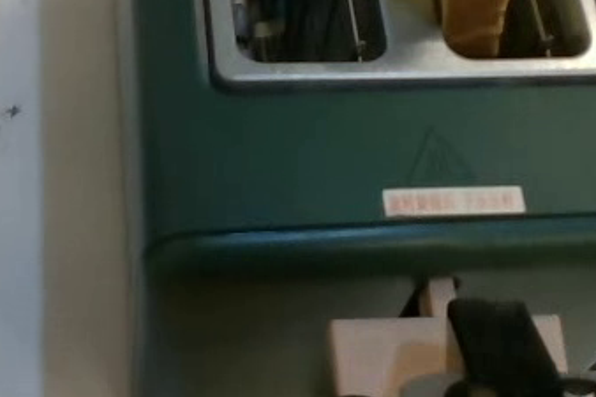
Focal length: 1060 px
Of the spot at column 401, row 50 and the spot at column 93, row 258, the spot at column 93, row 258 is lower.
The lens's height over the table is 14.0 inches.
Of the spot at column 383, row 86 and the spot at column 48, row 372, the spot at column 48, row 372 is lower.
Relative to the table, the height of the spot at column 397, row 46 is 6.4 inches.
